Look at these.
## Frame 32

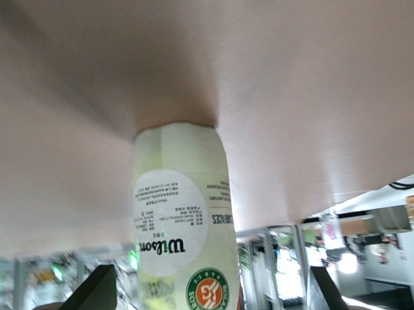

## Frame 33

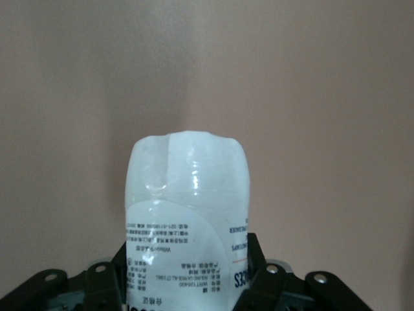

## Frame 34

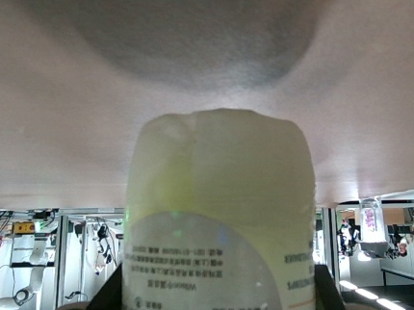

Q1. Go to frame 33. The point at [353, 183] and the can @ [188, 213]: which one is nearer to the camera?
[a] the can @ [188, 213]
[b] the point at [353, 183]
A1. a

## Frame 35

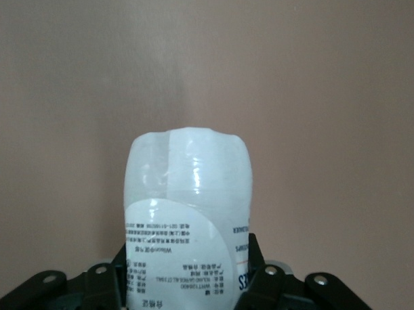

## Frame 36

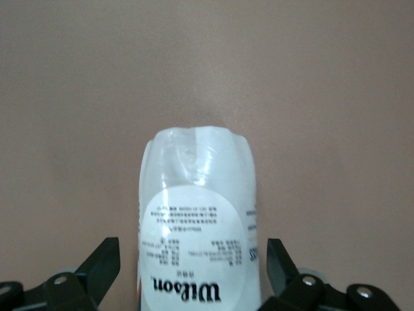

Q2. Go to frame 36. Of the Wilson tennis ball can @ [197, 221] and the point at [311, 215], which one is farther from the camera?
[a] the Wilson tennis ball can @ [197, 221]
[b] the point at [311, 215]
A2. b

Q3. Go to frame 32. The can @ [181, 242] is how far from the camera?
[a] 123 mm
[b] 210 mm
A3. b

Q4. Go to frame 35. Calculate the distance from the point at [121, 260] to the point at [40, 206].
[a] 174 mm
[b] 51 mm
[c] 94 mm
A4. a

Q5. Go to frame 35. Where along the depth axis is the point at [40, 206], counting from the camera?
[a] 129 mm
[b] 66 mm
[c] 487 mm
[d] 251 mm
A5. d

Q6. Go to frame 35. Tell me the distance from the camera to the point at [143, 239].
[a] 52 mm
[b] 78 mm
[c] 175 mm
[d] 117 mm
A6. d

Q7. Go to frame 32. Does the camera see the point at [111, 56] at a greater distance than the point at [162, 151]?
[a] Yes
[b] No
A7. b

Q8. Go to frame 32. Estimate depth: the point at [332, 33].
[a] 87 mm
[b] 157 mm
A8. b

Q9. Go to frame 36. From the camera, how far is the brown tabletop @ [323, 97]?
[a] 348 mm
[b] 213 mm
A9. b

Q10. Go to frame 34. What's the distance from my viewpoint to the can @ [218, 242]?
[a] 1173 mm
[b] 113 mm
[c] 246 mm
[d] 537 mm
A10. b

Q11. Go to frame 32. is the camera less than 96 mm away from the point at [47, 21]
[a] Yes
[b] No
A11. b

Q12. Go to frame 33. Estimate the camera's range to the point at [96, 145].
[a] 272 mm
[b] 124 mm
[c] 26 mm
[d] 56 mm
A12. a

